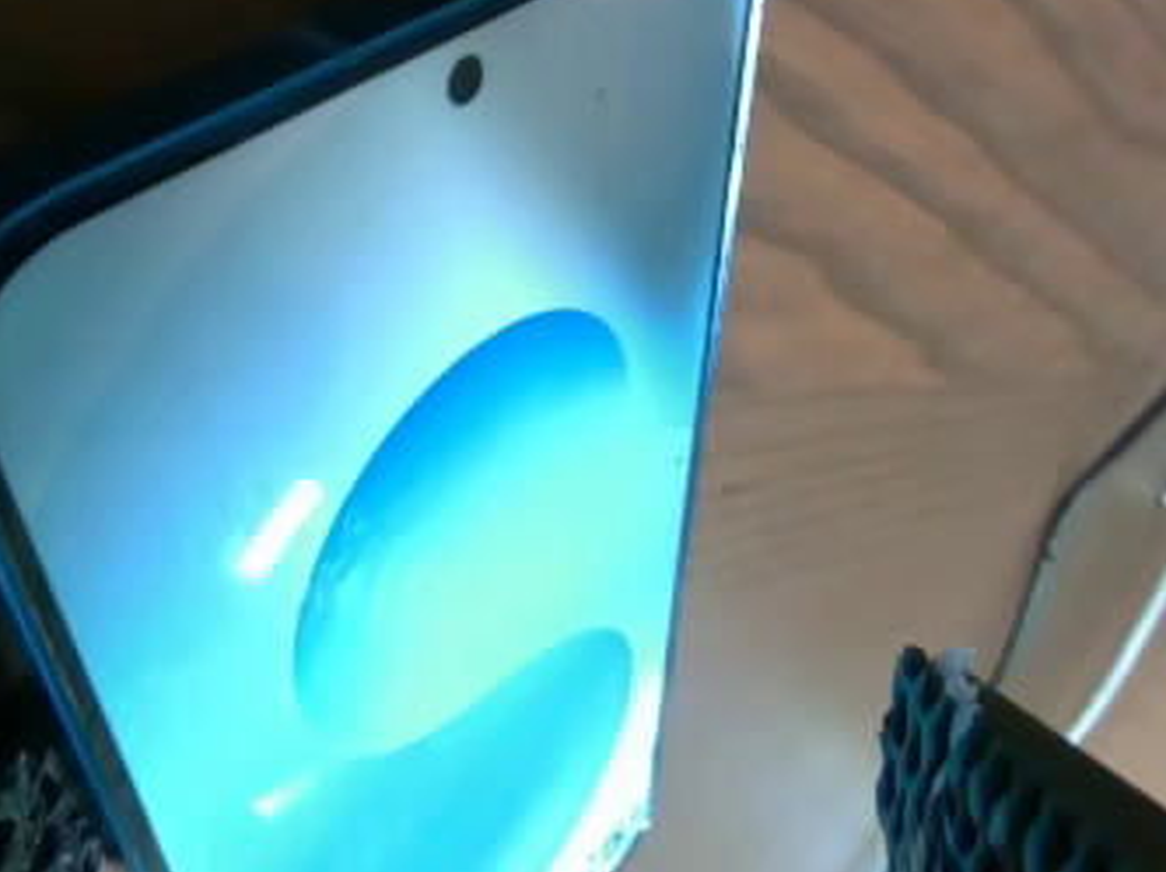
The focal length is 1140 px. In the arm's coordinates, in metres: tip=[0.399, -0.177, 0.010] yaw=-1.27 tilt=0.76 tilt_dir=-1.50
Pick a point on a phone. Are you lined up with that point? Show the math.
Phone: at (292, 330)
Spot straight below the gripper: (411, 649)
Gap right in the image: about -0.008 m
Gap up in the image: about 0.038 m
Image right, in the arm's axes = (cos(yaw), sin(yaw)) = (cos(-1.27), sin(-1.27)) = (0.296, -0.955)
Image up, in the arm's axes = (-sin(yaw), cos(yaw)) = (0.955, 0.296)
Move = gap right * image right + gap up * image up = -0.008 * (0.296, -0.955) + 0.038 * (0.955, 0.296) = (0.034, 0.019) m
Target = tip + move = (0.399, -0.177) + (0.034, 0.019) = (0.433, -0.158) m
Distance to move = sqrt(0.034^2 + 0.019^2) = 0.039 m
Lined up (within 0.02 m)? 0.039 >= 0.02, so no
